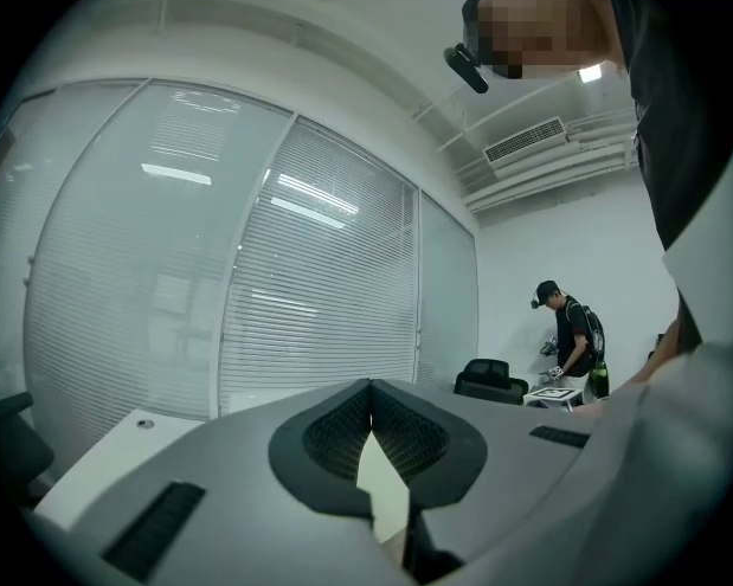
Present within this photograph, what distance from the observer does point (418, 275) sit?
3.887 feet

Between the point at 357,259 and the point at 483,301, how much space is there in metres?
1.55

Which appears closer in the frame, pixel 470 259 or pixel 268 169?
pixel 268 169

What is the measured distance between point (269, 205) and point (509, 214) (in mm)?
2383

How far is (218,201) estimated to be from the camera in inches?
21.85

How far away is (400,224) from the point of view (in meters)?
1.15

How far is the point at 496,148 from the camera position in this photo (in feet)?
3.90

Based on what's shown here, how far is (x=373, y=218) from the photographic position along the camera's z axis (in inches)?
40.13

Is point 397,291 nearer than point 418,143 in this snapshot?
Yes

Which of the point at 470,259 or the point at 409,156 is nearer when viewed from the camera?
the point at 409,156

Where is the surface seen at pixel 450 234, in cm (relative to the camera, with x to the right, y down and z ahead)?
(78.0, -54.1, 153.0)

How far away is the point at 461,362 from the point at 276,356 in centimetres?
146.8

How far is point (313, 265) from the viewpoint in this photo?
0.78 metres

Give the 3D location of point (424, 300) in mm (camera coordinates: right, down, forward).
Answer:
(396, 48, 1186)

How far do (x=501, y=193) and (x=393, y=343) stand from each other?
1932 mm

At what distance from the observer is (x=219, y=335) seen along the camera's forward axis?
529 mm

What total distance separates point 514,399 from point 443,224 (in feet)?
4.72

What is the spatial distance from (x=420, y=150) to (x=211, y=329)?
2094 mm

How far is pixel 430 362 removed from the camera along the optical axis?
3.818ft

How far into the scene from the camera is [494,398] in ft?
2.83

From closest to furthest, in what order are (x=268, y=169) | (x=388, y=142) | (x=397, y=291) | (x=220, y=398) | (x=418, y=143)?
(x=220, y=398) → (x=268, y=169) → (x=397, y=291) → (x=388, y=142) → (x=418, y=143)

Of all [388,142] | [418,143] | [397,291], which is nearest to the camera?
[397,291]

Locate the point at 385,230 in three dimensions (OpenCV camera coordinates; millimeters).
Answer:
(116, -387, 1063)
